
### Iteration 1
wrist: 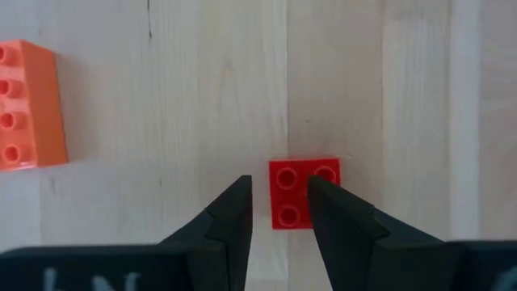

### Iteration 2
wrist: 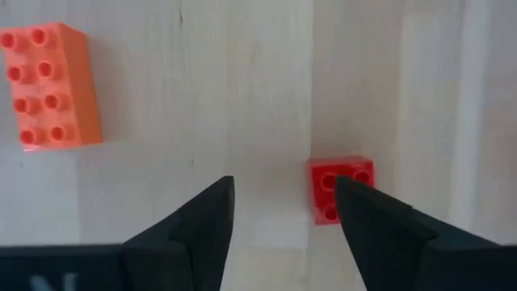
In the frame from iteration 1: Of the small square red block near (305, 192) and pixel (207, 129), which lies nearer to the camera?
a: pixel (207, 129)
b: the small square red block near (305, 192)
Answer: b: the small square red block near (305, 192)
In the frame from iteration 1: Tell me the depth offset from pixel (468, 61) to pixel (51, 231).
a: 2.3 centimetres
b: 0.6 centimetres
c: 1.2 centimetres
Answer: a: 2.3 centimetres
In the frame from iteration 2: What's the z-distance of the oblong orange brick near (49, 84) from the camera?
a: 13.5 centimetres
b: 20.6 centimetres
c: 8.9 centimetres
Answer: a: 13.5 centimetres
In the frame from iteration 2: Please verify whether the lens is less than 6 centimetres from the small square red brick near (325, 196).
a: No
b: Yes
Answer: a: No
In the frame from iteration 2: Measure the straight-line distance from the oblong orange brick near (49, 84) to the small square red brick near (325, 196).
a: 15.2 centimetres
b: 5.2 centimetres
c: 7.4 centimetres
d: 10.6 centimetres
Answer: a: 15.2 centimetres
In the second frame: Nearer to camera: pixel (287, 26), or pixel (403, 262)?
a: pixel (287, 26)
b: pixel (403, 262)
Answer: b: pixel (403, 262)
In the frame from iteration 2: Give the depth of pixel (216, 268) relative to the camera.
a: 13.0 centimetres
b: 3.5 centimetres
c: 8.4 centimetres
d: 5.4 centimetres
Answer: c: 8.4 centimetres
